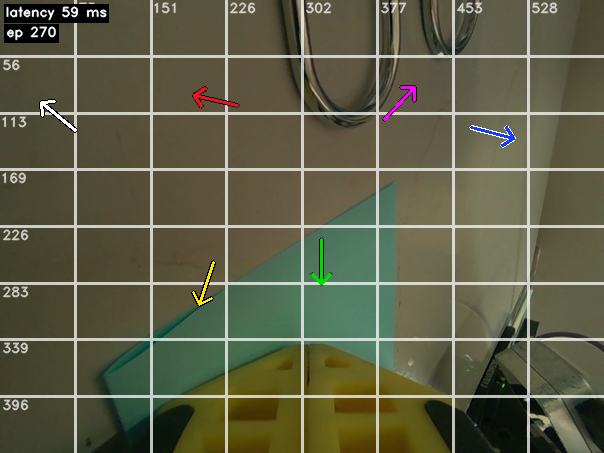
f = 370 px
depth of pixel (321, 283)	0.101 m.
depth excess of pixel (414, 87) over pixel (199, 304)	0.053 m.
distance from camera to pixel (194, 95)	0.061 m.
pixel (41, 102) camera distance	0.045 m.
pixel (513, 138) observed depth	0.263 m.
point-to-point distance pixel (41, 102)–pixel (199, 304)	0.041 m.
